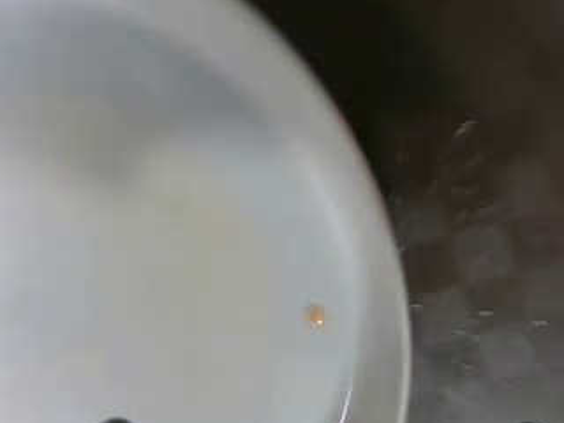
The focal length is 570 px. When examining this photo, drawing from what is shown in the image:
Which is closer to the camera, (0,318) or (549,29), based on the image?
(549,29)

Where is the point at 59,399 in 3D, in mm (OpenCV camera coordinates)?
(-62, 53, 161)

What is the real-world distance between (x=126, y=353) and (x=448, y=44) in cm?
11.7

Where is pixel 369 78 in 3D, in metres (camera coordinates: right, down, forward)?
(0.021, -0.032, 0.139)

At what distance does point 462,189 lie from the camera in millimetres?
138

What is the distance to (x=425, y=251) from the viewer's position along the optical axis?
141 mm

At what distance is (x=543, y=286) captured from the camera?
0.137 m

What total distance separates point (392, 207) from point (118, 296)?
78mm

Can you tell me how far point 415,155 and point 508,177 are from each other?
0.076ft

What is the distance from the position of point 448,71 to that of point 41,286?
0.122 m

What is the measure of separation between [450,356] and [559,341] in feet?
0.090

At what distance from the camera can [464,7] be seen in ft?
0.438

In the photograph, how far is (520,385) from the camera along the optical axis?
0.461ft

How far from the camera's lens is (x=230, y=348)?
15.4 cm

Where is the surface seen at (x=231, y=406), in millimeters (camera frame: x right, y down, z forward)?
(-14, 54, 157)

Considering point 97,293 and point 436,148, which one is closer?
point 436,148

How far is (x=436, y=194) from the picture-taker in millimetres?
139

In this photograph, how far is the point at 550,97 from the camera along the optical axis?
0.433ft

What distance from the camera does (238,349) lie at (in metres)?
0.154

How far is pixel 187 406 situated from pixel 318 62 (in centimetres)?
9.8
